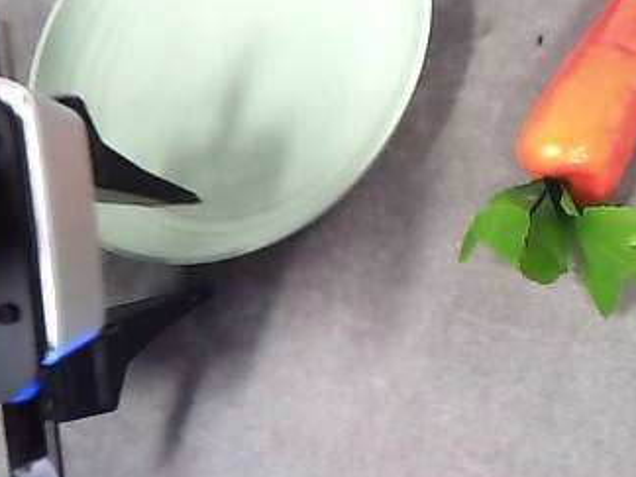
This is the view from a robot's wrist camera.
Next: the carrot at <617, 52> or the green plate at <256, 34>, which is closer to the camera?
carrot
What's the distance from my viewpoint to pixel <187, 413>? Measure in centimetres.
37.5
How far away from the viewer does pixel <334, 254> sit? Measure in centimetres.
37.4
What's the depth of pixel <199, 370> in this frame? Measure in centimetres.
38.0
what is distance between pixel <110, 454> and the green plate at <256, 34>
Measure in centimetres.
20.4
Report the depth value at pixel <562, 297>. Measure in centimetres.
32.9
